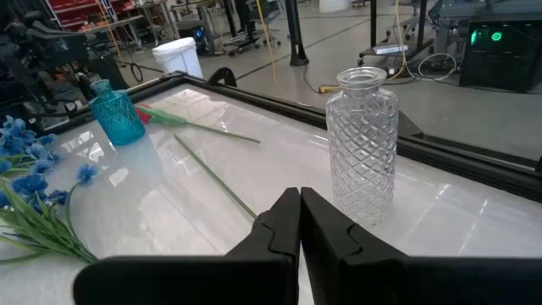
Between the point at (x=203, y=168) and the teal vase @ (x=118, y=114), which is at greater depth?
The teal vase @ (x=118, y=114)
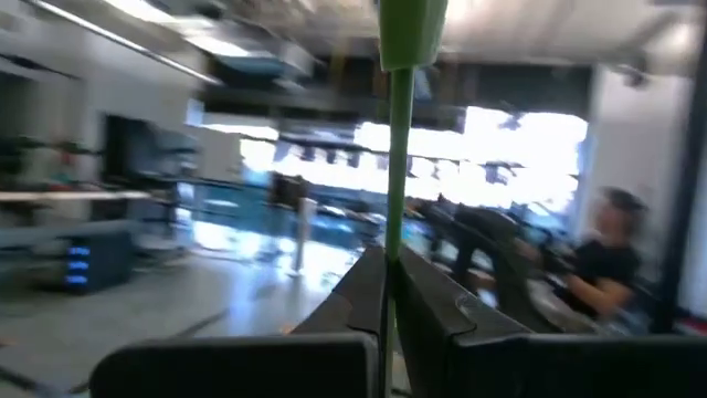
Between the point at (x=326, y=259) and the point at (x=72, y=370), which is at greater depth?
The point at (x=326, y=259)
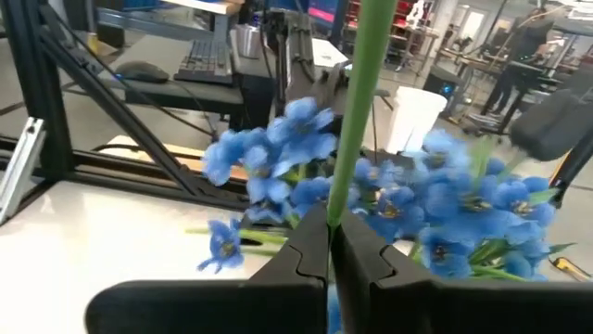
Between the point at (x=75, y=211) and the point at (x=222, y=96), which is at greater depth?
The point at (x=222, y=96)
